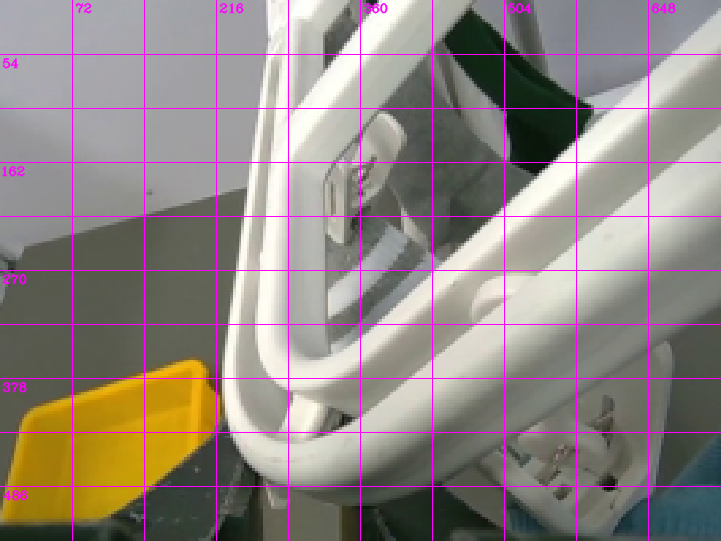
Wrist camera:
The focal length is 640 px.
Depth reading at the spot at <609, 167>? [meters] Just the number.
0.076
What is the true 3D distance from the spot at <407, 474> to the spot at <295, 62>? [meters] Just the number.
0.133
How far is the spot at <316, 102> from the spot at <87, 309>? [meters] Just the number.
0.830
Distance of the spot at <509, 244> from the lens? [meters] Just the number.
0.080
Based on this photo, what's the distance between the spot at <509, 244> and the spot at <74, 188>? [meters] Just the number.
0.953
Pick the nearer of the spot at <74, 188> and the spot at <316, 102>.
spot at <316, 102>
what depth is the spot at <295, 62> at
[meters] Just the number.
0.181
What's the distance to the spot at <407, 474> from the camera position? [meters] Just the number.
0.082
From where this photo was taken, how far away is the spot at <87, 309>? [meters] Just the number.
0.880
